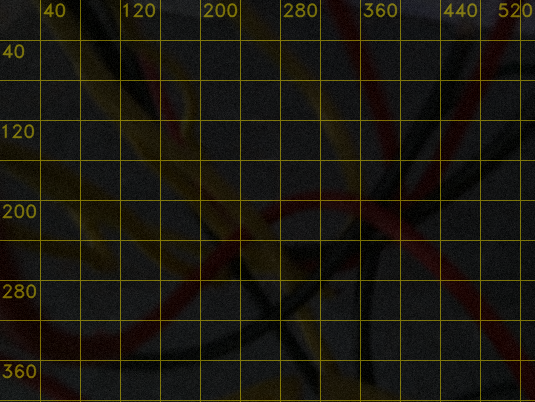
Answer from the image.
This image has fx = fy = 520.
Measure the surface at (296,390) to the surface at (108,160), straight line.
approx. 26 cm
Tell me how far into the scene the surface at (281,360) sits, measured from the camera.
approx. 20 cm
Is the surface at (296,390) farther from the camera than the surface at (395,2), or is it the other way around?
the surface at (395,2)
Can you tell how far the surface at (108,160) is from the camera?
approx. 32 cm
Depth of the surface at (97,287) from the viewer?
approx. 26 cm
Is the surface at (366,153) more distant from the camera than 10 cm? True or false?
true
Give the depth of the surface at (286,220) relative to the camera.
approx. 23 cm
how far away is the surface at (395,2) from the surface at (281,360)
approx. 19 cm
